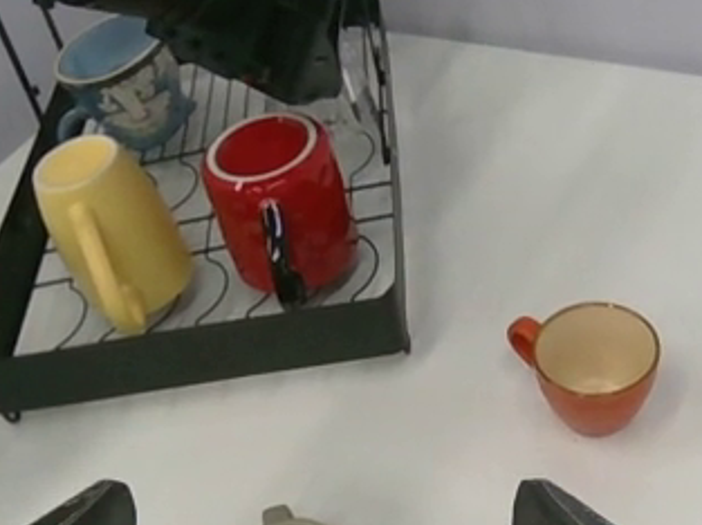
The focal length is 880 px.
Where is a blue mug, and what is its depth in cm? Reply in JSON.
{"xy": [115, 72], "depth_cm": 65.2}
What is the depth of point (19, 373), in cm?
55.0
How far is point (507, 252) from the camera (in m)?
0.594
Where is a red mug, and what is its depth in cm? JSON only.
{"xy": [270, 169], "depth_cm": 53.4}
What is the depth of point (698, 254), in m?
0.553
